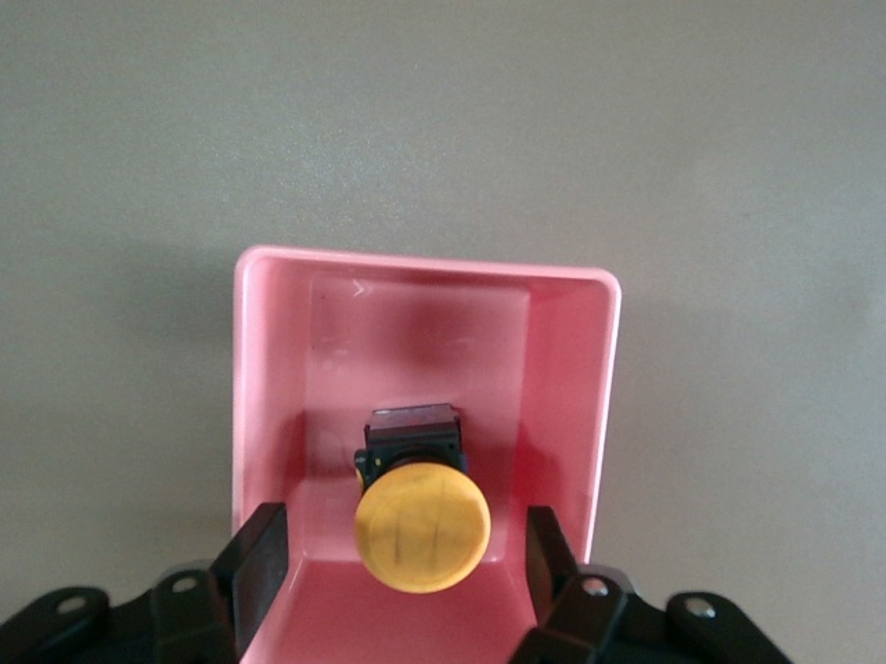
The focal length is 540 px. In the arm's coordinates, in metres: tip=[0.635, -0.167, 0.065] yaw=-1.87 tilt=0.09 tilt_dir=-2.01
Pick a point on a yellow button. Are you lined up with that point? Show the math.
Yellow button: pixel (422, 529)
Spot straight below the gripper: (411, 529)
Offset right in the image ≈ 0.003 m
Offset up in the image ≈ 0.007 m
Image right, in the arm's axes = (cos(yaw), sin(yaw)) = (cos(-1.87), sin(-1.87)) = (-0.295, -0.956)
Image up, in the arm's axes = (-sin(yaw), cos(yaw)) = (0.956, -0.295)
Move = offset right × image right + offset up × image up = 0.003 × (-0.295, -0.956) + 0.007 × (0.956, -0.295) = (0.006, -0.005) m
New position = tip + move = (0.635, -0.167) + (0.006, -0.005) = (0.641, -0.172) m
Length of the move = √(0.006² + (-0.005)²) = 0.008 m
Lined up (within 0.02 m)? 0.008 < 0.02, so yes
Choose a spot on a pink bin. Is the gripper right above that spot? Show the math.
Pink bin: pixel (342, 335)
Spot straight below the gripper: (411, 529)
Offset right in the image ≈ -0.024 m
Offset up in the image ≈ 0.052 m
Image right, in the arm's axes = (cos(yaw), sin(yaw)) = (cos(-1.87), sin(-1.87)) = (-0.295, -0.956)
Image up, in the arm's axes = (-sin(yaw), cos(yaw)) = (0.956, -0.295)
Move = offset right × image right + offset up × image up = -0.024 × (-0.295, -0.956) + 0.052 × (0.956, -0.295) = (0.057, 0.008) m
New position = tip + move = (0.635, -0.167) + (0.057, 0.008) = (0.692, -0.159) m
Length of the move = √(0.057² + 0.008²) = 0.058 m
Lined up (within 0.02 m)? 0.058 ≥ 0.02, so no
